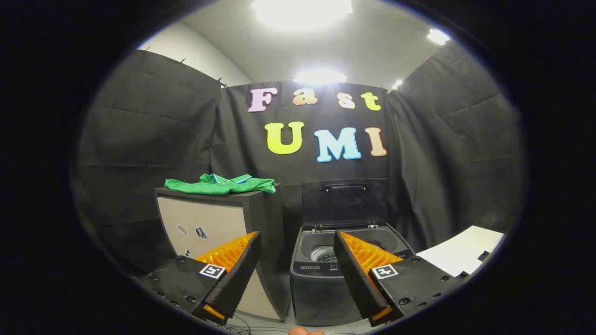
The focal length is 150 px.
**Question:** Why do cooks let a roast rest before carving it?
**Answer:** Resting helps the meat hold on to its juices when it is cut.

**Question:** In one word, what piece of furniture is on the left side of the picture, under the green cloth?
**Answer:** Cabinet

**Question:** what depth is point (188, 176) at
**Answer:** 86.2 cm

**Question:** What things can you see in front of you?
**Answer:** I can see a green cloth on a cabinet, an open washing machine, colorful letters on black cloth, a white sheet and my gripper fingers.

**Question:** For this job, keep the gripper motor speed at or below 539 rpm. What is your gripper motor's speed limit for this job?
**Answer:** 539 rpm

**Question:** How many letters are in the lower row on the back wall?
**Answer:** Three letters

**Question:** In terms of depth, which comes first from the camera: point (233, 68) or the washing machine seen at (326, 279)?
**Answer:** the washing machine seen at (326, 279)

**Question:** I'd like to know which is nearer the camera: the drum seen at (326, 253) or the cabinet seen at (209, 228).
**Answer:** the cabinet

